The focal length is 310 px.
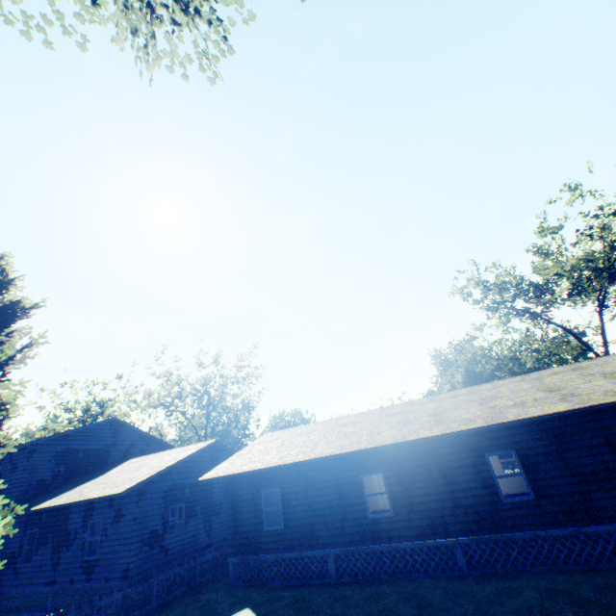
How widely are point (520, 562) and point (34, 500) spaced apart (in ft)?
78.4

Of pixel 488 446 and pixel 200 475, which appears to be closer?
pixel 488 446

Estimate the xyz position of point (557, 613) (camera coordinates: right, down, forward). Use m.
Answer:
(6.17, 7.55, 7.61)

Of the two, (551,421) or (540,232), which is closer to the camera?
(551,421)

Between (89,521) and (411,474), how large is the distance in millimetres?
15894

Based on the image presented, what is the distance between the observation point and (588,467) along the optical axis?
34.2ft

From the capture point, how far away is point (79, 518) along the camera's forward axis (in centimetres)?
1572

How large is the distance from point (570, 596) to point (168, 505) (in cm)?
1653

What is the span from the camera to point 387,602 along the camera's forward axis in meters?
9.80

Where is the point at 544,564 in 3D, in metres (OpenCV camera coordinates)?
(8.09, 8.78, 10.54)

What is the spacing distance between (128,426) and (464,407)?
25746mm

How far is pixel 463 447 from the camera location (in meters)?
12.1

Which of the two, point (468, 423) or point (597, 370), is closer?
point (468, 423)

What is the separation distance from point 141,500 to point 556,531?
17.0 m

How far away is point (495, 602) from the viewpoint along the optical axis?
28.4 feet

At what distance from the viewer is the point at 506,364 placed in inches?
1943

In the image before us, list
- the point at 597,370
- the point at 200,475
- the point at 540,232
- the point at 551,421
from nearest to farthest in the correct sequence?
the point at 551,421, the point at 597,370, the point at 200,475, the point at 540,232

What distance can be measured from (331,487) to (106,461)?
19580mm

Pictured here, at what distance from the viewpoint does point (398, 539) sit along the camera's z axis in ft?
39.0

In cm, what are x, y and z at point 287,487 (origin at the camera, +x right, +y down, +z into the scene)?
(-97, 838, 1438)

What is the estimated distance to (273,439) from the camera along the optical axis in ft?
61.8

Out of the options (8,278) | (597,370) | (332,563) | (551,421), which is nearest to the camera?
(551,421)

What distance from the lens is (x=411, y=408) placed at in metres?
16.3
